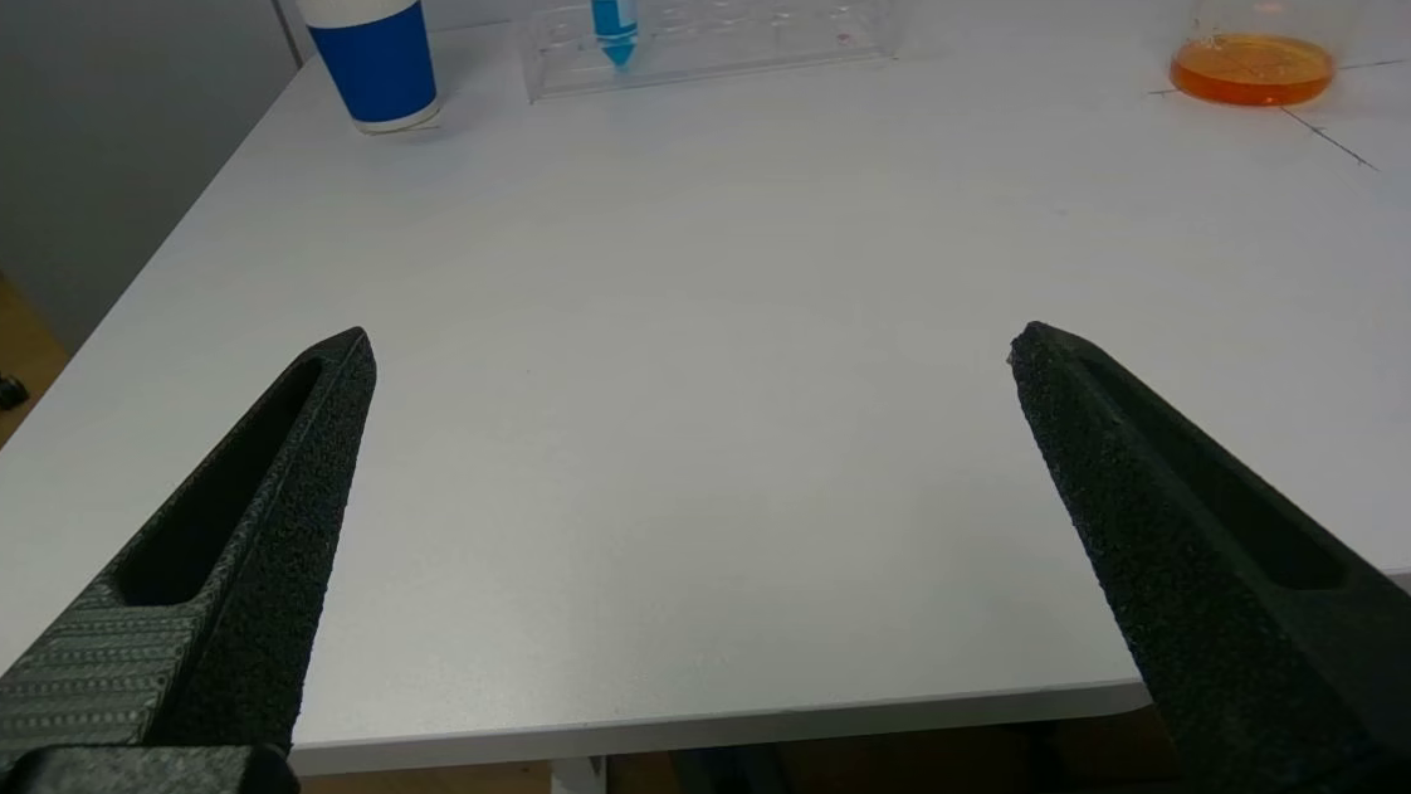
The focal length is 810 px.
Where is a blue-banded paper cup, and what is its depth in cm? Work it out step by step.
Position in the image: (360, 10)
Edges: (320, 51), (426, 33)
Span in the image = sqrt((426 - 320)^2 + (51 - 33)^2) = 108 px
Physical span ≈ 6.3 cm
Distance = focal length * physical span / span in the image = 810 * 6.3 / 108 = 47.2 cm
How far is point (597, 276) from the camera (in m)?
0.370
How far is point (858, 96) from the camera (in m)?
0.468
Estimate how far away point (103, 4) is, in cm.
70.6
